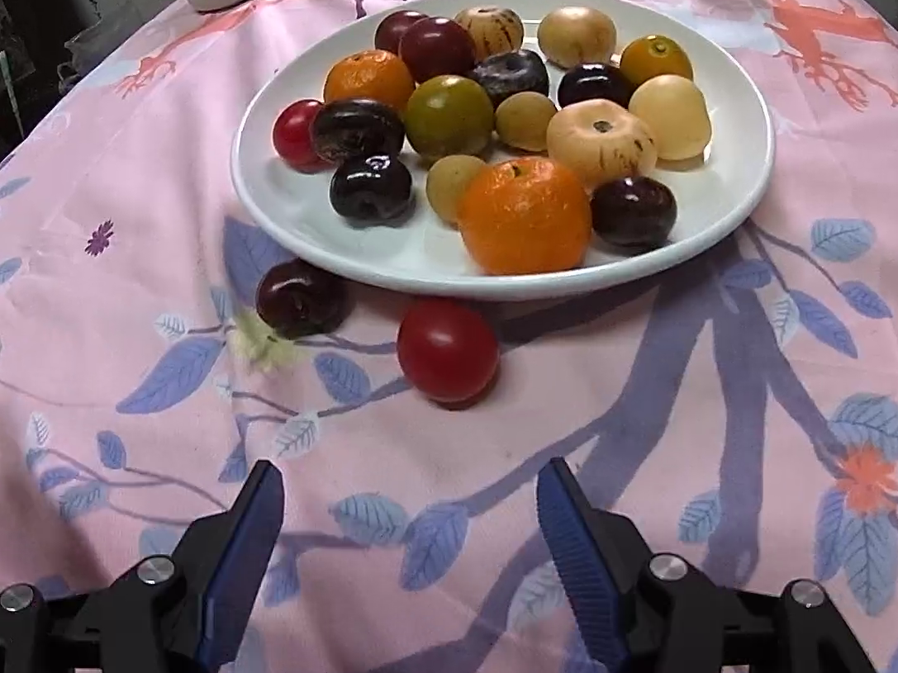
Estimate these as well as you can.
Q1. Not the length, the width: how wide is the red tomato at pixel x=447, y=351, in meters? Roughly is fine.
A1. Somewhere near 0.03 metres.

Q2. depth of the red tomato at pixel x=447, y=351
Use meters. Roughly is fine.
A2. I'd estimate 0.15 metres.

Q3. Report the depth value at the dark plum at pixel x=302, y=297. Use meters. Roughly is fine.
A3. It's 0.18 metres away.

